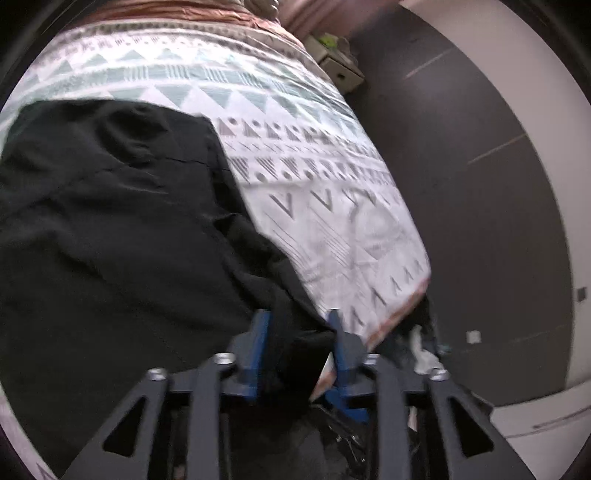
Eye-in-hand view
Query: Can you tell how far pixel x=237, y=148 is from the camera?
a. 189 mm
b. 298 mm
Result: b
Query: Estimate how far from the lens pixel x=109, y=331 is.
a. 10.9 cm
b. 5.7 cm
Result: a
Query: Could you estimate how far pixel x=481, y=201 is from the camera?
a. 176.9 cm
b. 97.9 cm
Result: b
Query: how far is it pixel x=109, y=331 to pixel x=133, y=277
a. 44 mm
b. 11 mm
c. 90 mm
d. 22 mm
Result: a
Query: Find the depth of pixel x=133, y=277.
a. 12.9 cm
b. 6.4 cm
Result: a
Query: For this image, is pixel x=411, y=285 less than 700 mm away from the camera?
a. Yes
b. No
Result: a
